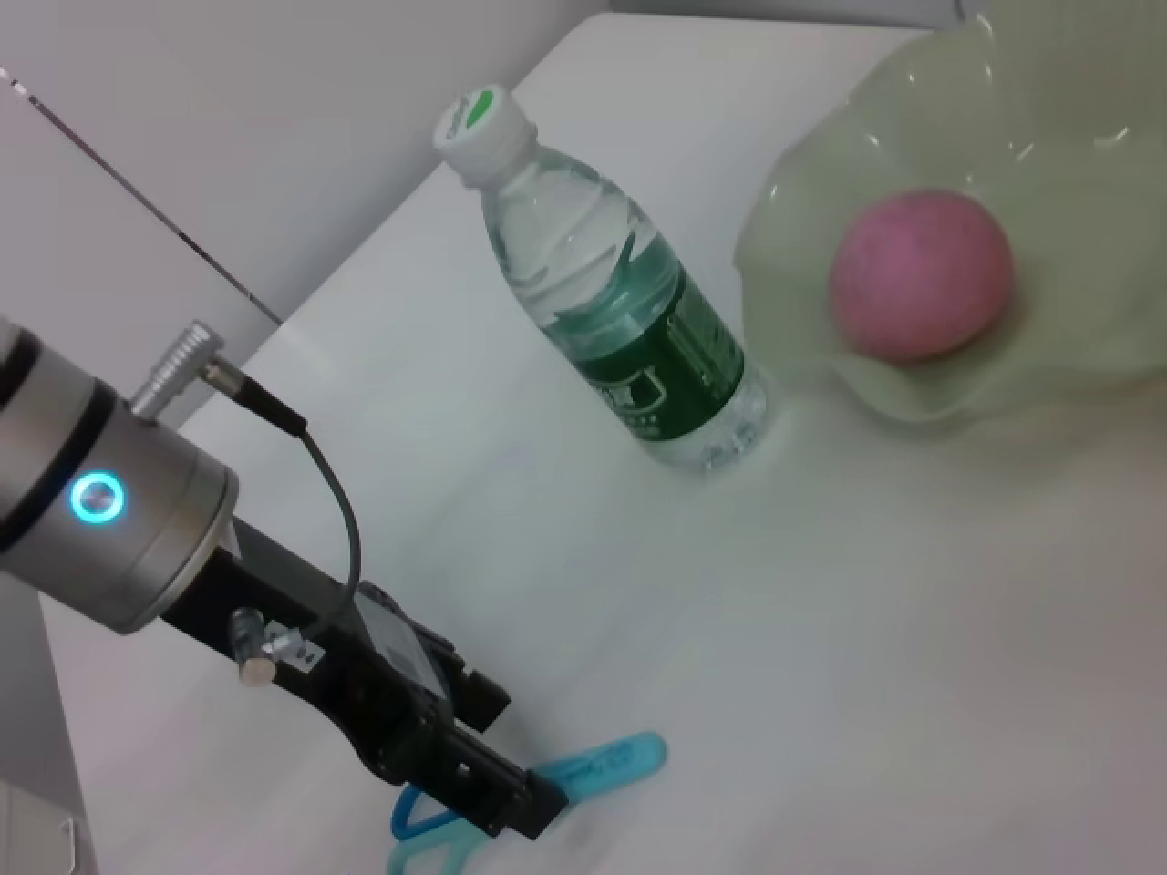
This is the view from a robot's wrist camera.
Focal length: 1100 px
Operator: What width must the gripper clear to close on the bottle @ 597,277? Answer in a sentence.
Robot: To grasp the bottle @ 597,277, the gripper must open about 5.6 cm.
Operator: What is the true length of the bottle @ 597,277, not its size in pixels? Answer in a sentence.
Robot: The real-world length of the bottle @ 597,277 comes to approximately 17.7 cm.
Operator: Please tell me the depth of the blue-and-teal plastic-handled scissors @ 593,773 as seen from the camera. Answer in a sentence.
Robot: The distance between the lens and the blue-and-teal plastic-handled scissors @ 593,773 is 39.0 cm.
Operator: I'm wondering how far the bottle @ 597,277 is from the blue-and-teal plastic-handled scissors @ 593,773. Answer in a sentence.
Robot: From the blue-and-teal plastic-handled scissors @ 593,773 to the bottle @ 597,277 it is 17.6 cm.
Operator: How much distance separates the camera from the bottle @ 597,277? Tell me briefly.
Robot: The scene depth at the bottle @ 597,277 is 39.5 cm.
